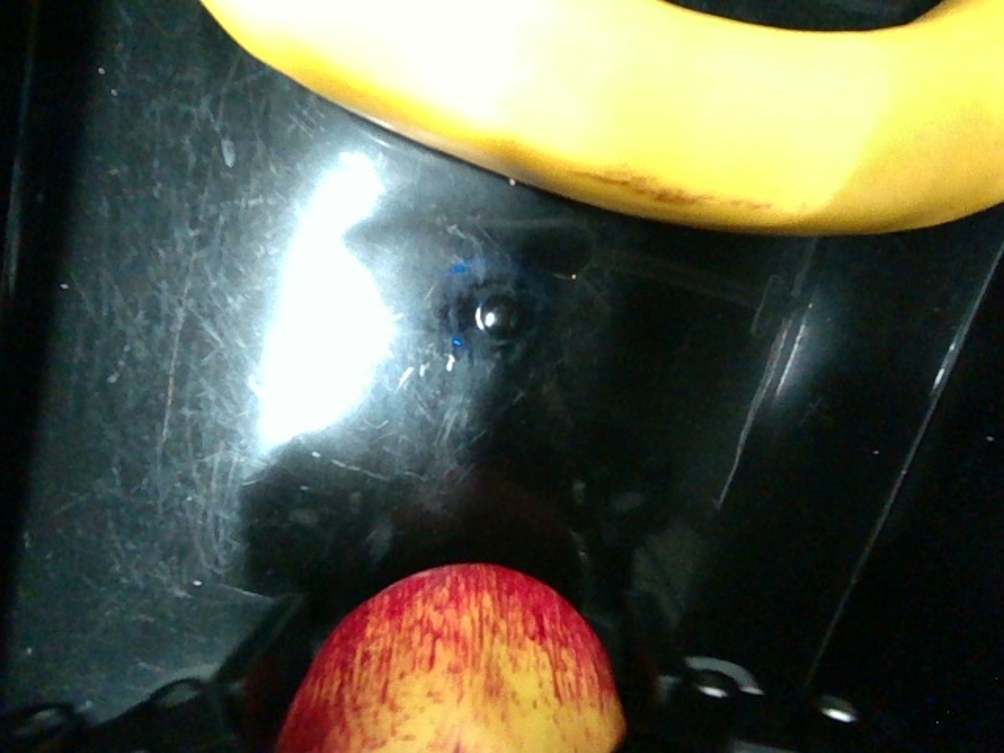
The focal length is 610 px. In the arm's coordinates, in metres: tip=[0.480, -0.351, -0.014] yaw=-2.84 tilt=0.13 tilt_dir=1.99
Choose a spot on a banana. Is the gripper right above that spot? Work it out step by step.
Banana: pixel (628, 110)
Spot straight below the gripper: (468, 613)
Offset right in the picture: about 0.031 m
Offset up in the picture: about 0.117 m
Picture right, in the arm's axes = (cos(yaw), sin(yaw)) = (cos(-2.84), sin(-2.84)) = (-0.955, -0.297)
Picture up, in the arm's axes = (-sin(yaw), cos(yaw)) = (0.297, -0.955)
Move = offset right * picture right + offset up * picture up = 0.031 * (-0.955, -0.297) + 0.117 * (0.297, -0.955) = (0.005, -0.121) m
Target = tip + move = (0.480, -0.351) + (0.005, -0.121) = (0.485, -0.472) m
Length of the move = sqrt(0.005^2 + (-0.121)^2) = 0.121 m
Lined up (within 0.02 m)? 0.121 >= 0.02, so no
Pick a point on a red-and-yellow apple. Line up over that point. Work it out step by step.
Red-and-yellow apple: pixel (455, 659)
Spot straight below the gripper: (468, 613)
Offset right in the picture: about 0.001 m
Offset up in the picture: about 0.027 m (measured parallel to the ground, though from here the point appears below the landing spot)
Picture right, in the arm's axes = (cos(yaw), sin(yaw)) = (cos(-2.84), sin(-2.84)) = (-0.955, -0.297)
Picture up, in the arm's axes = (-sin(yaw), cos(yaw)) = (0.297, -0.955)
Move = offset right * picture right + offset up * picture up = 0.001 * (-0.955, -0.297) + 0.027 * (0.297, -0.955) = (0.007, -0.026) m
Target = tip + move = (0.480, -0.351) + (0.007, -0.026) = (0.487, -0.377) m
Length of the move = sqrt(0.007^2 + (-0.026)^2) = 0.027 m
Lined up to begin with (within 0.02 m)? 0.027 >= 0.02, so no
